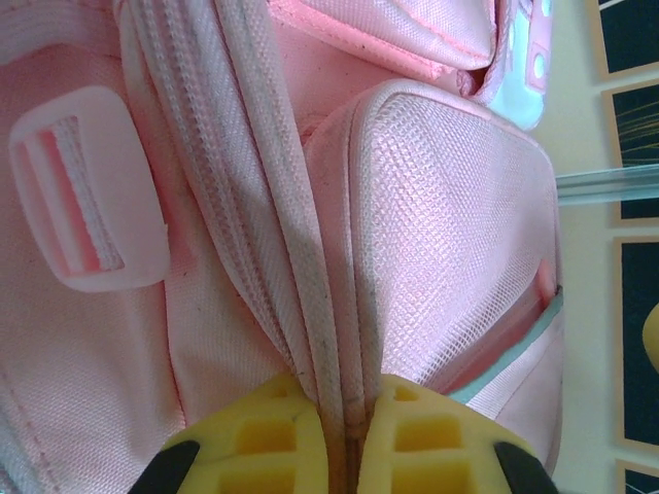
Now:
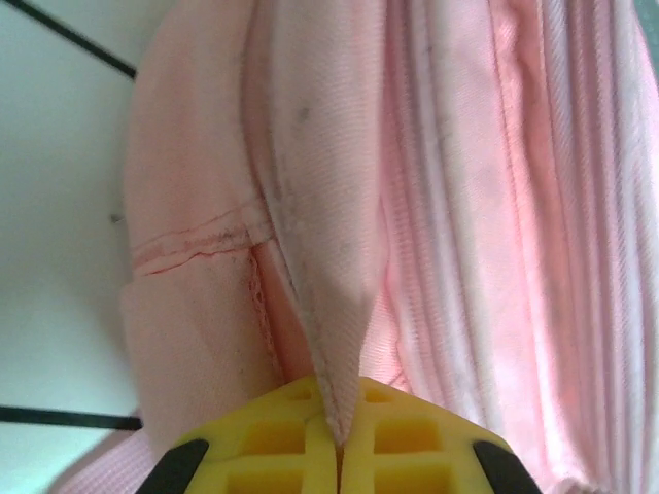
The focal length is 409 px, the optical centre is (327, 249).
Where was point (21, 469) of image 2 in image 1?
out of view
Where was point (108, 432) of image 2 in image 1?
out of view
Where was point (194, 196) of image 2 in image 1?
out of view
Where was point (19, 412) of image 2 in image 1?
out of view
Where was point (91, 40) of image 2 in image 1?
out of view
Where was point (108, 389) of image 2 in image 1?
out of view
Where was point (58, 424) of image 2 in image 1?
out of view
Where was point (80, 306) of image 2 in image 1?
out of view
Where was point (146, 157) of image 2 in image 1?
out of view
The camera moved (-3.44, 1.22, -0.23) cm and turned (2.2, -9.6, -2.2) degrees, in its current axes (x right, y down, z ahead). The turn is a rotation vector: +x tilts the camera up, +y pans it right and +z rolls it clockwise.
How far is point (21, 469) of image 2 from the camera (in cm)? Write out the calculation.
Same point in image 1: out of view, so can't triangulate
Depth ≈ 10.3 cm
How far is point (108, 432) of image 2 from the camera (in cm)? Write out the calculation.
Same point in image 1: out of view, so can't triangulate
Depth ≈ 11.7 cm
